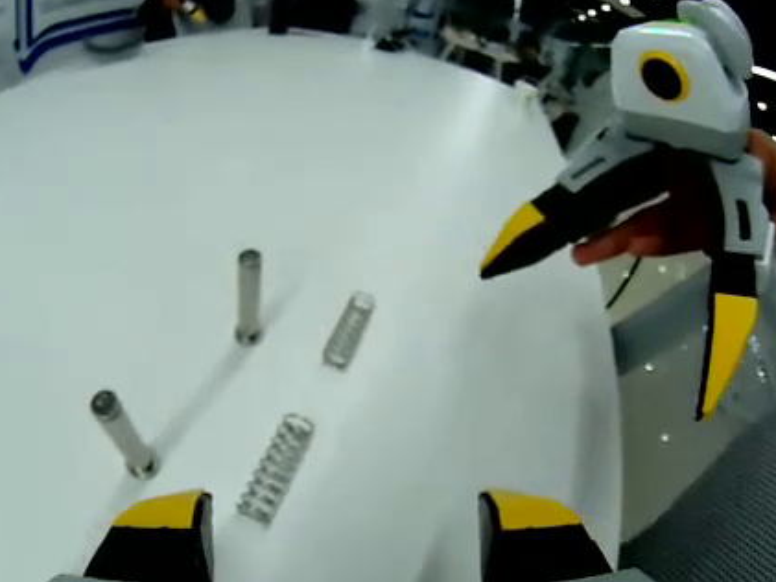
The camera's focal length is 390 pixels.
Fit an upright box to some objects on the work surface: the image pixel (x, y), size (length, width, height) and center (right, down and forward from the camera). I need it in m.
metal cylindrical pin: [141, 461], [0.013, 0.010, 0.057], [-0.099, 0.058, 0.118] m
metal cylindrical pin: [249, 330], [0.013, 0.009, 0.056], [-0.069, 0.006, 0.189] m

